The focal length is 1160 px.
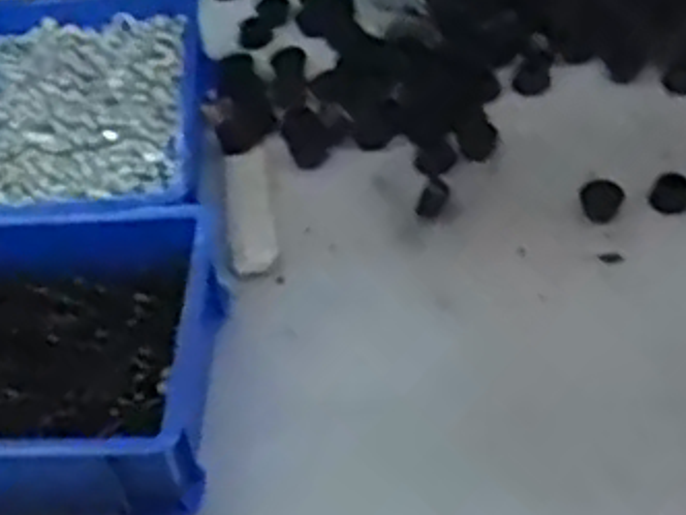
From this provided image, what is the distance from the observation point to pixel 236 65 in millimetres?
738

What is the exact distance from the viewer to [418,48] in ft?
2.28

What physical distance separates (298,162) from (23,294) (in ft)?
0.57

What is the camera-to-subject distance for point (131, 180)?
614 mm

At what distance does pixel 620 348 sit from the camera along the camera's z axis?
0.57m

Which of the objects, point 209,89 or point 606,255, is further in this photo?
point 209,89

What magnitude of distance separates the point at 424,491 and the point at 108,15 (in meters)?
0.37

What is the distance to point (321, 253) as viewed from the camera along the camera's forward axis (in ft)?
2.11

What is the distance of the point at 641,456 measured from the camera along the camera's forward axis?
0.54m

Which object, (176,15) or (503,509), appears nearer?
(503,509)

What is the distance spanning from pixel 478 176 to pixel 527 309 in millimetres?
99

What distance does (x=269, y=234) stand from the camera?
643mm

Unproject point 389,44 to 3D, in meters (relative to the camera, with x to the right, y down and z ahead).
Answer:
(0.029, -0.132, 0.718)

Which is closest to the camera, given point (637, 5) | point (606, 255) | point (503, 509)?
point (503, 509)

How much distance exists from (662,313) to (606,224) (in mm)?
68

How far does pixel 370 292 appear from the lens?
0.62 metres

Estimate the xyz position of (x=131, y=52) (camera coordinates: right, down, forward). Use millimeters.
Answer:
(-126, -123, 708)

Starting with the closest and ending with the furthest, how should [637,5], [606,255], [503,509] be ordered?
[503,509], [606,255], [637,5]

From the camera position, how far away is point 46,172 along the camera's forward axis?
0.64 m

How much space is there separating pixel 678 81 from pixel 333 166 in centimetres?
21.6

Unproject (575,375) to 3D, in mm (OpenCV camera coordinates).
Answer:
(115, 58, 566)

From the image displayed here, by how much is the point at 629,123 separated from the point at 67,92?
13.00 inches

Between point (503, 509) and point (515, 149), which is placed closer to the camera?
point (503, 509)
